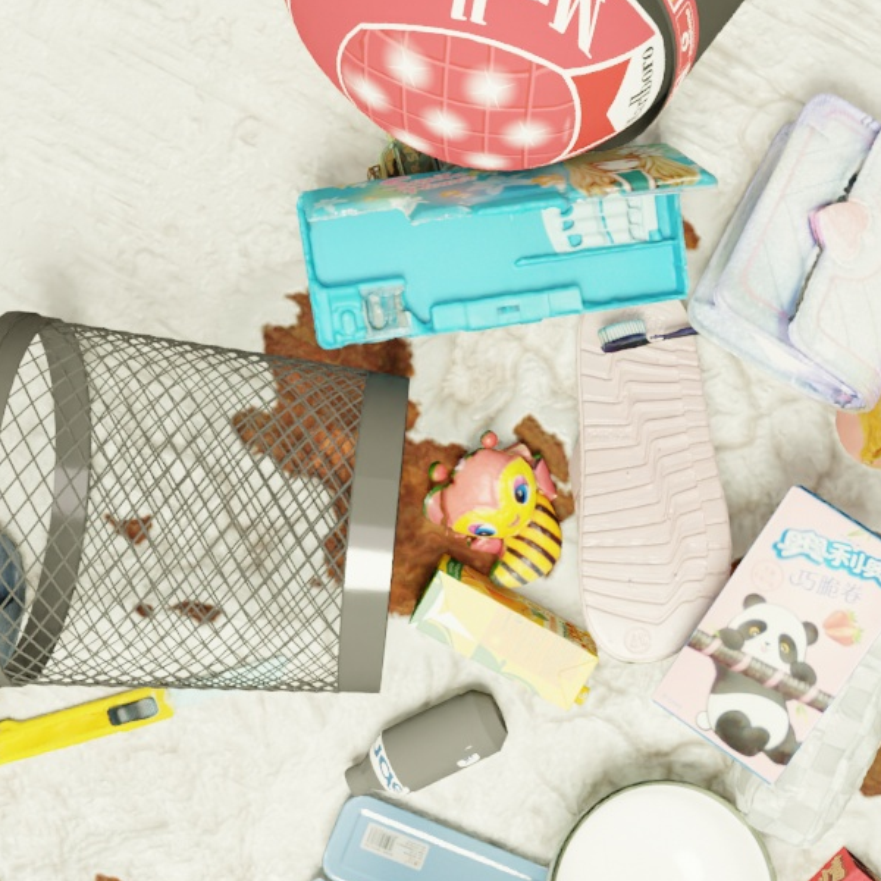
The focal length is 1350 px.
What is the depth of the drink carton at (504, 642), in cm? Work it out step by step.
Edge pixels: (426, 589), (590, 679)
True span across the view ~ 12.0 cm
Apparent span = sqrt((590 - 426)**2 + (679 - 589)**2) = 187 px
Distance from the camera = focal length * true span / apparent span = 1350 * 12.0 / 187 = 86.6 cm
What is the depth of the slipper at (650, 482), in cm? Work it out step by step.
Edge pixels: (641, 305), (660, 660)
True span across the view ~ 22.5 cm
Apparent span = sqrt((660 - 641)**2 + (660 - 305)**2) = 356 px
Distance from the camera = focal length * true span / apparent span = 1350 * 22.5 / 356 = 85.3 cm
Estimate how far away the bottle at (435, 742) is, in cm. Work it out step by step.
Edge pixels: (348, 785), (501, 712)
True span across the view ~ 11.2 cm
Apparent span = sqrt((501 - 348)**2 + (785 - 712)**2) = 170 px
Distance from the camera = focal length * true span / apparent span = 1350 * 11.2 / 170 = 88.9 cm
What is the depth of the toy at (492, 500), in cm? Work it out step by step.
Edge pixels: (492, 432), (493, 581)
True span across the view ~ 9.5 cm
Apparent span = sqrt((493 - 492)**2 + (581 - 432)**2) = 149 px
Distance from the camera = focal length * true span / apparent span = 1350 * 9.5 / 149 = 86.1 cm
